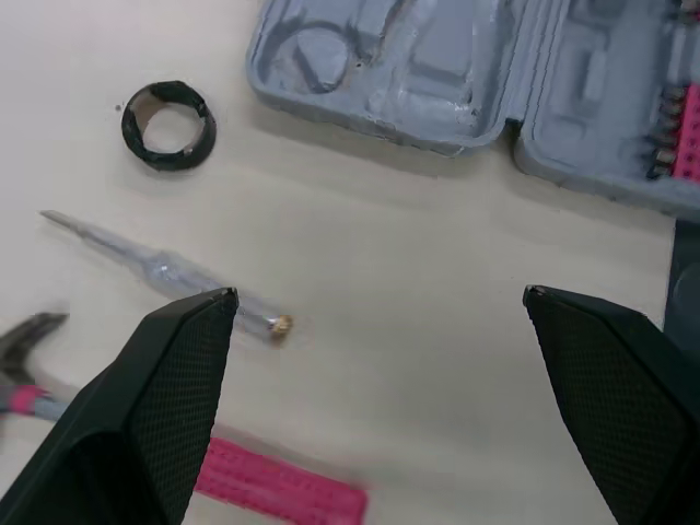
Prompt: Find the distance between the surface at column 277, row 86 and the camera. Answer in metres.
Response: Around 0.215 m.

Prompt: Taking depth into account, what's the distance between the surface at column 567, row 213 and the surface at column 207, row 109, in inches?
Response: Around 7.3 in.

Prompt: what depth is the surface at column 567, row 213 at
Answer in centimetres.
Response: Around 20.5 cm.

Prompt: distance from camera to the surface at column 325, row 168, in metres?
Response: Around 0.217 m.

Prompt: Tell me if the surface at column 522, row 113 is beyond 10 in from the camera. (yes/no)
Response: No.

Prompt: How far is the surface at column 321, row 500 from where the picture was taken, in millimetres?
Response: Around 178 mm.

